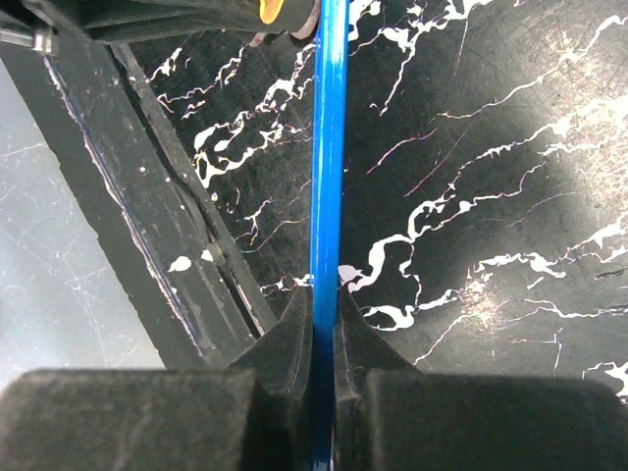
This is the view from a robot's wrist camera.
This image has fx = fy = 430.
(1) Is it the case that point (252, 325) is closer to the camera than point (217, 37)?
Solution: No.
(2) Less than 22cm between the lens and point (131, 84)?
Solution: No.
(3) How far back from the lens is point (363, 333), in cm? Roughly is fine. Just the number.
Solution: 10
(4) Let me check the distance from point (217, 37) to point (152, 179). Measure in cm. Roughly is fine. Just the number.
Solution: 14
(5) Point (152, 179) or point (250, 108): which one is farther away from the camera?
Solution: point (152, 179)
